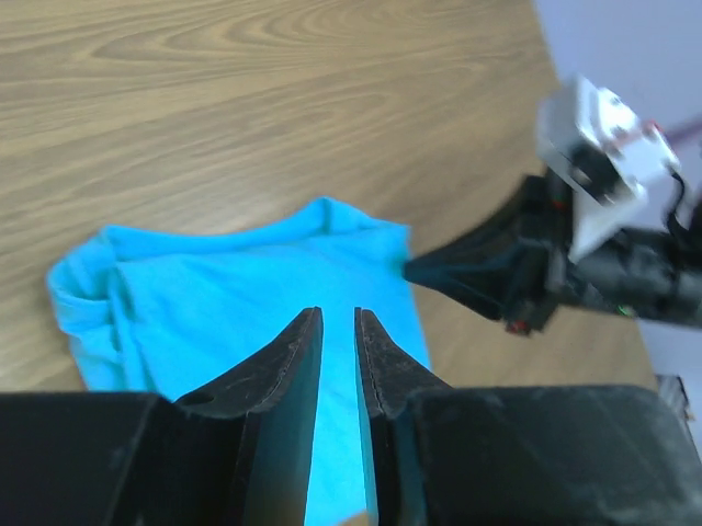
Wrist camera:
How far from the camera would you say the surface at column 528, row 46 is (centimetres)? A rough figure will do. 58
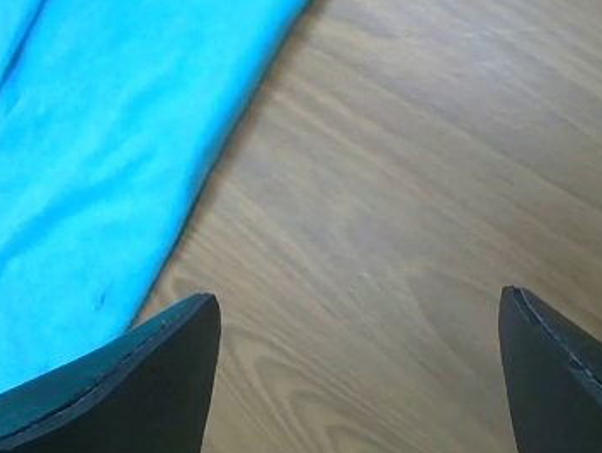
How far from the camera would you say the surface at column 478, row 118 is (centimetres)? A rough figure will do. 23
